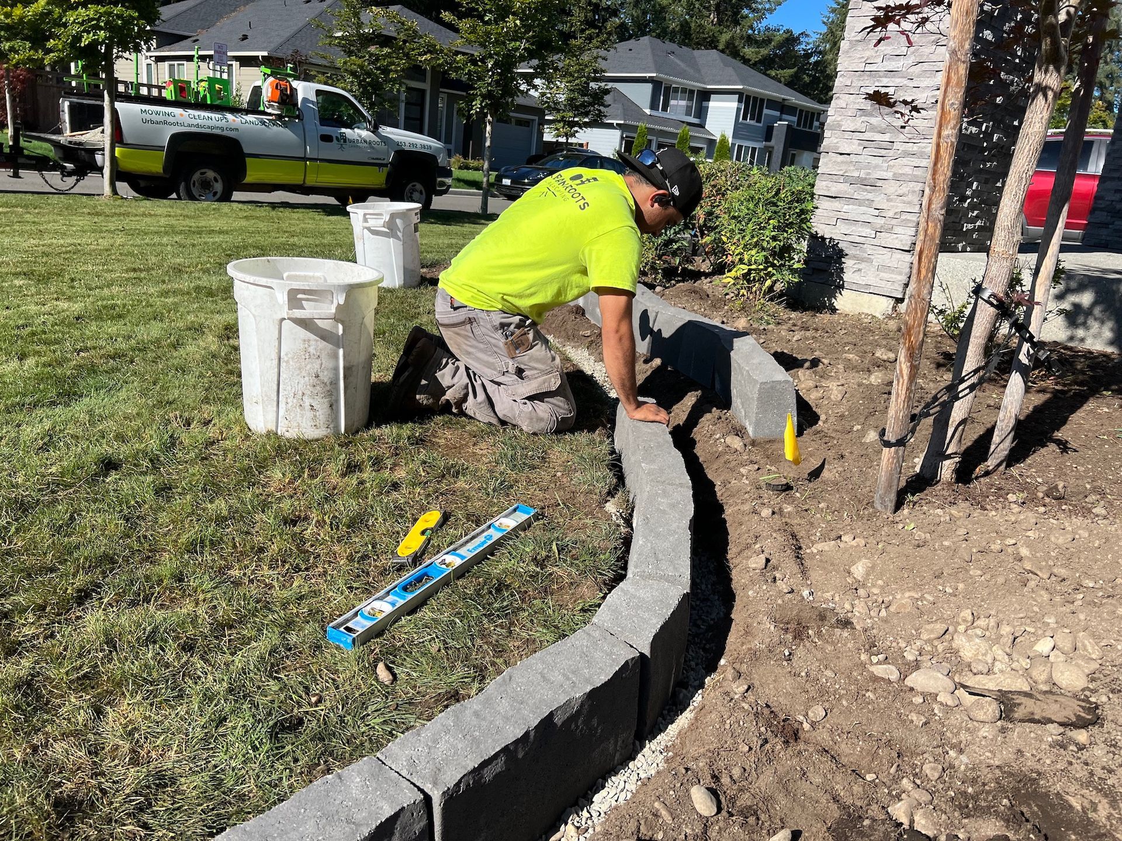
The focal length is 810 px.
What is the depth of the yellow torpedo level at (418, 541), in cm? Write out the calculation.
Edges: (436, 510), (402, 564)
Actual size ≈ 21.9 cm
Size in the image = sqrt((436 - 402)^2 + (564 - 510)^2) = 64 px
Depth = focal length * actual size / size in the image = 810 * 21.9 / 64 = 277.2 cm
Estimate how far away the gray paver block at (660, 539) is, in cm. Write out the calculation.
Edges: (689, 487), (685, 592)
Actual size ≈ 35.6 cm
Size in the image = sqrt((689 - 685)^2 + (592 - 487)^2) = 105 px
Depth = focal length * actual size / size in the image = 810 * 35.6 / 105 = 274.6 cm
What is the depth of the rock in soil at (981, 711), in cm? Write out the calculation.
Edges: (965, 710), (1001, 710)
Actual size ≈ 10.4 cm
Size in the image = 1001 - 965 = 36 px
Depth = focal length * actual size / size in the image = 810 * 10.4 / 36 = 234.0 cm
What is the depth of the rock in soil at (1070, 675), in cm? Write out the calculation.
Edges: (1051, 677), (1088, 677)
Actual size ≈ 11.0 cm
Size in the image = 1088 - 1051 = 37 px
Depth = focal length * actual size / size in the image = 810 * 11.0 / 37 = 240.8 cm
